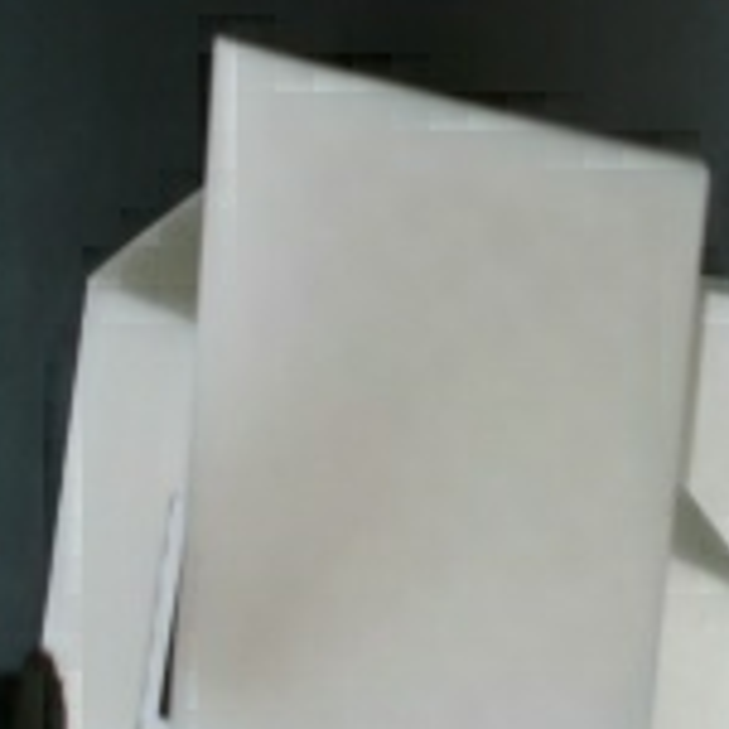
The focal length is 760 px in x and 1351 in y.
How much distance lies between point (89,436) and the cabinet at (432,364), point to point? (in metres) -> 0.063 metres
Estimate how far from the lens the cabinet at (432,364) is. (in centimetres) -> 10.0 centimetres
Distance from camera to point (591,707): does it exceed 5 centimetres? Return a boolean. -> True
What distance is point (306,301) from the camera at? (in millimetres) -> 99 millimetres
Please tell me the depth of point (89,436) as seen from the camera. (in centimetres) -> 13.0 centimetres
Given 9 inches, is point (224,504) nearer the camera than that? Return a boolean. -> True
